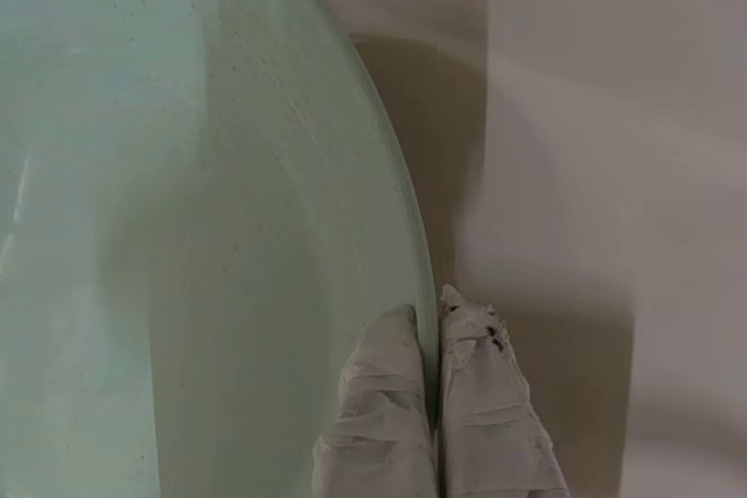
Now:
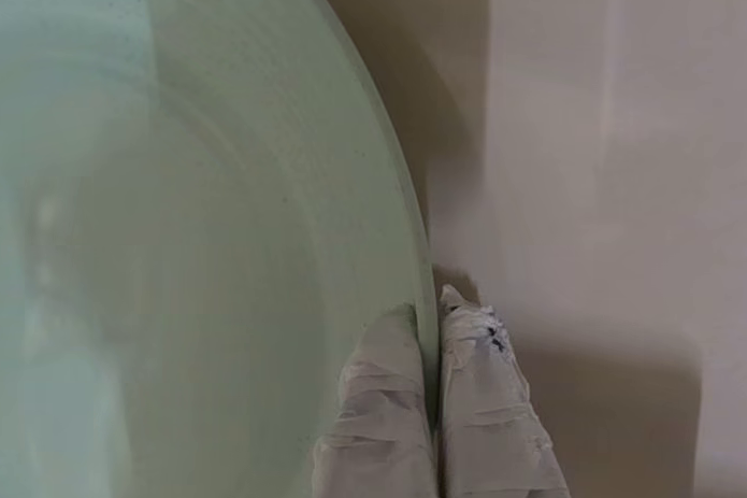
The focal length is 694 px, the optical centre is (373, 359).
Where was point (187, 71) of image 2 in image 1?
out of view
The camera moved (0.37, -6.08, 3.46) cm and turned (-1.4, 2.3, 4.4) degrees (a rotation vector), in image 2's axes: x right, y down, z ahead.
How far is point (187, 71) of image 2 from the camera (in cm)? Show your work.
Same point in image 1: out of view, so can't triangulate
Depth ≈ 16.4 cm
